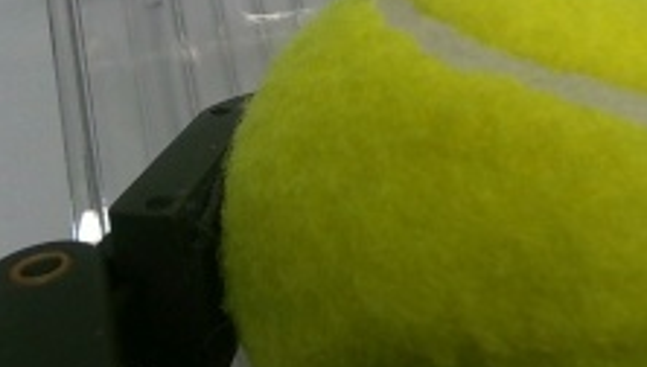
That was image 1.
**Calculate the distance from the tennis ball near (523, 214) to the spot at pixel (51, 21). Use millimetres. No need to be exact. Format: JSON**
{"result_mm": 160}

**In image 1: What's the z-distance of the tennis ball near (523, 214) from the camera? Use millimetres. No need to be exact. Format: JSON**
{"result_mm": 44}

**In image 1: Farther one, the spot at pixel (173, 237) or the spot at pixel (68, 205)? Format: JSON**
{"result": "spot at pixel (68, 205)"}

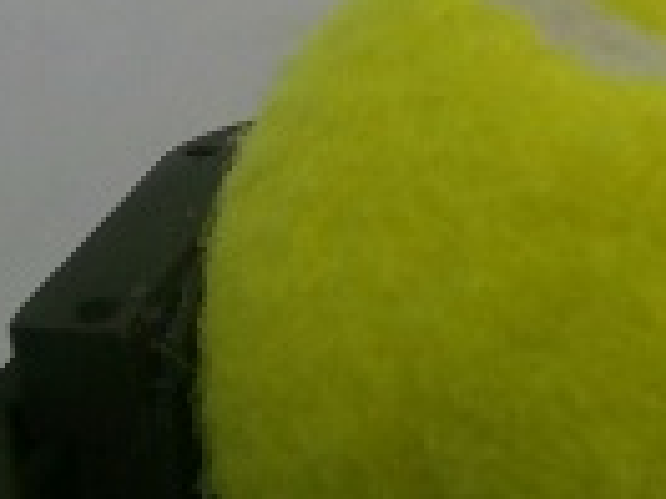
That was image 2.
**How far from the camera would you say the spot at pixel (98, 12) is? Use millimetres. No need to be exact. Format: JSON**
{"result_mm": 244}

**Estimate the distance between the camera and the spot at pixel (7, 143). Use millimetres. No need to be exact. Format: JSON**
{"result_mm": 234}

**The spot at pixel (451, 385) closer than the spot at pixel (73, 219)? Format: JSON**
{"result": true}

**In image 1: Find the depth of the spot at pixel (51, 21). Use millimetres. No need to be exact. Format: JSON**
{"result_mm": 173}

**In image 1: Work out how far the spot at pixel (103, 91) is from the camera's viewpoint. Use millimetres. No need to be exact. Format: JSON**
{"result_mm": 167}

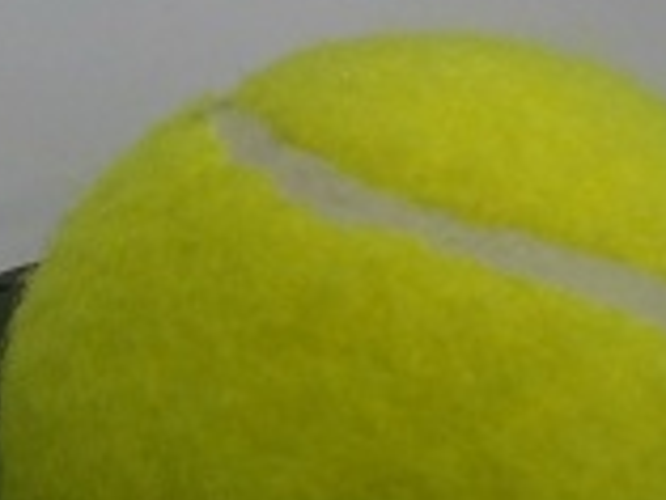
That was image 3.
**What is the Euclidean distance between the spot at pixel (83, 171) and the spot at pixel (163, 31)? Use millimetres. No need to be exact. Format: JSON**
{"result_mm": 54}

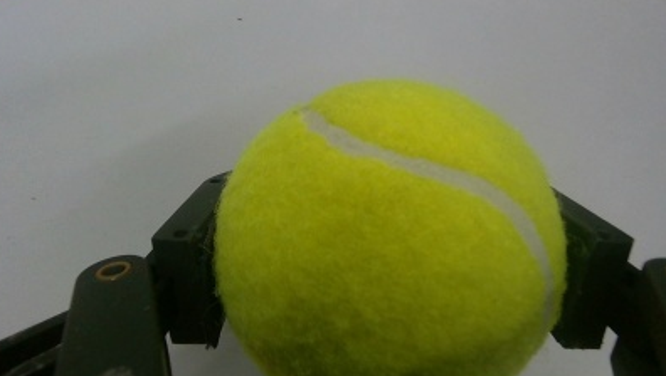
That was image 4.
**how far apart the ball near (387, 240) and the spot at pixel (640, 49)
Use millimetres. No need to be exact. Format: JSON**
{"result_mm": 232}

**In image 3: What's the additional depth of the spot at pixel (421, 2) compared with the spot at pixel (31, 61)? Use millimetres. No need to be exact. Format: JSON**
{"result_mm": 45}

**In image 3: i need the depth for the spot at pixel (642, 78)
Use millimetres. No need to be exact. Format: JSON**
{"result_mm": 319}

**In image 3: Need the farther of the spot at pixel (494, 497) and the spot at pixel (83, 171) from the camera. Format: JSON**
{"result": "spot at pixel (83, 171)"}

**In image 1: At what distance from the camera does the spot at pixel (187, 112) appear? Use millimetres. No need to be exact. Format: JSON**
{"result_mm": 167}

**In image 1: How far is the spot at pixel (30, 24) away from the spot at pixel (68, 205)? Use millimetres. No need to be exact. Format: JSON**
{"result_mm": 49}

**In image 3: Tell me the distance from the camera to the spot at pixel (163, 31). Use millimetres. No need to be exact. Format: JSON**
{"result_mm": 278}

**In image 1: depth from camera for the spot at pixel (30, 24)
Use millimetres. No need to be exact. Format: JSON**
{"result_mm": 173}

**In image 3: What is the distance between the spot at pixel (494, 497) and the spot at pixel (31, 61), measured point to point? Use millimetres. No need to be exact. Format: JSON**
{"result_mm": 247}

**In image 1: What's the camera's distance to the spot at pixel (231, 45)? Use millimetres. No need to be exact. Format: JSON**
{"result_mm": 170}

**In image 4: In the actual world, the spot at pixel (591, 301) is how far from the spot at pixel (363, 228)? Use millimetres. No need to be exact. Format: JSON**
{"result_mm": 58}

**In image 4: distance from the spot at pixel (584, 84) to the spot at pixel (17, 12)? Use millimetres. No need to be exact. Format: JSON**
{"result_mm": 249}

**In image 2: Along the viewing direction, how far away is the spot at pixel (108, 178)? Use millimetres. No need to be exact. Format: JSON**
{"result_mm": 233}

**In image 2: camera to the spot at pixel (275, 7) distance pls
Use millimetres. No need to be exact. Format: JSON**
{"result_mm": 247}

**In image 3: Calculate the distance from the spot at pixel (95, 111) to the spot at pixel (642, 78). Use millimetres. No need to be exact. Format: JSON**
{"result_mm": 182}

